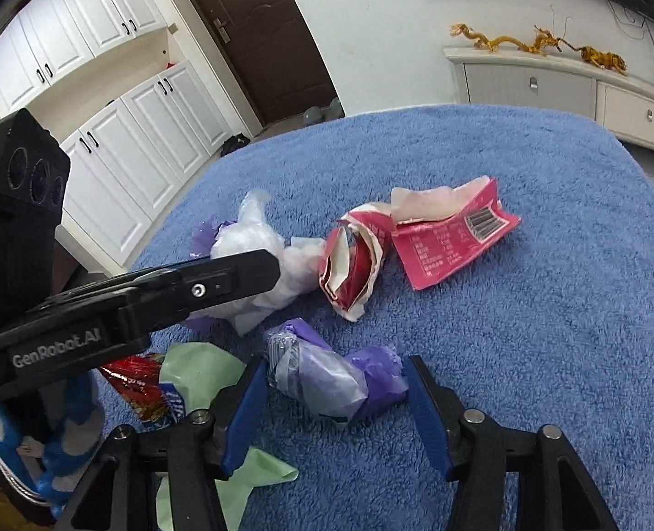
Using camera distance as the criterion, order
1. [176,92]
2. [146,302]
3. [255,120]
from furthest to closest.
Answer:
[255,120], [176,92], [146,302]

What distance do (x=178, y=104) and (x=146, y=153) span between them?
0.479m

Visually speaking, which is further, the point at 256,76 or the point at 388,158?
the point at 256,76

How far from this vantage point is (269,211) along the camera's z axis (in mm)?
243

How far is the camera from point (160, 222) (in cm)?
159.6

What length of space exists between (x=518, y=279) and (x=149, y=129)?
80.32 inches

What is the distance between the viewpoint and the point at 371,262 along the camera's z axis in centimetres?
13.6

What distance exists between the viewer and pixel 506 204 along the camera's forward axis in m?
0.152

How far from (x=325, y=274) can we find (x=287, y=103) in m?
2.324

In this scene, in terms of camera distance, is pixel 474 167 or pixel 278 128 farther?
pixel 278 128

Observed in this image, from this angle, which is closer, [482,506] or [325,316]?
[482,506]

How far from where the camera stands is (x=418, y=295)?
0.136 metres

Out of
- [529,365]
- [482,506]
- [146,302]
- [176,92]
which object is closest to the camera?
[482,506]

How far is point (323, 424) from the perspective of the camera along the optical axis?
0.363 feet

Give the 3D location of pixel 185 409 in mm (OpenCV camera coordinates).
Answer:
(-62, 60, 98)

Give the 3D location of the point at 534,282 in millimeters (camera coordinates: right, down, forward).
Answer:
(104, 6, 114)

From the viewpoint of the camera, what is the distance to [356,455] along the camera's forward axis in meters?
0.097

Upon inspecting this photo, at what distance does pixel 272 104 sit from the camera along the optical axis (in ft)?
6.732

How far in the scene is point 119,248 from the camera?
132.1cm

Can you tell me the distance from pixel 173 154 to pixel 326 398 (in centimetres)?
204.9

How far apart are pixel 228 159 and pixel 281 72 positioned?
1924 millimetres

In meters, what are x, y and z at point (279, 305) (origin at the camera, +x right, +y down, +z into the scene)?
(-0.025, 0.021, 0.147)

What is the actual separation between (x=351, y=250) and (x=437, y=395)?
0.076m
